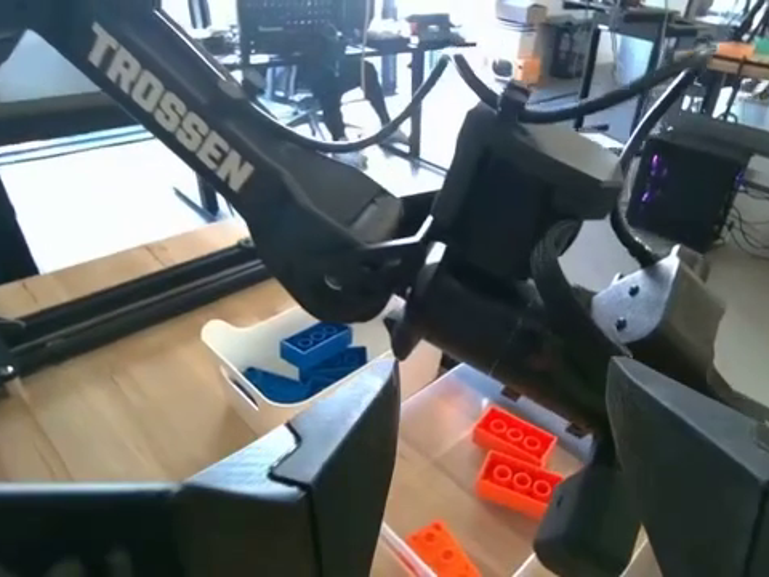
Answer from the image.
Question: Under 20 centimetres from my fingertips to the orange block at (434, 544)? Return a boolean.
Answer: False

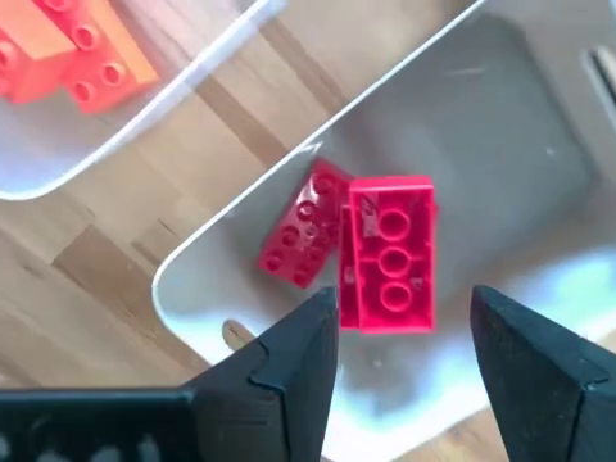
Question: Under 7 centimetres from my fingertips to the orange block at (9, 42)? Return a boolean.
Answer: False

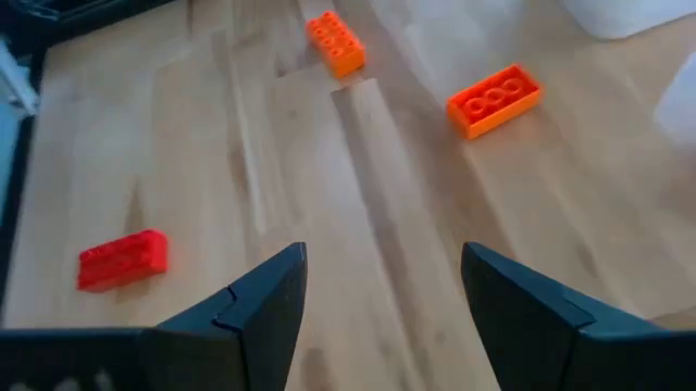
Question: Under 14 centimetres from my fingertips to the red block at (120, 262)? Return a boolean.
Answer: False

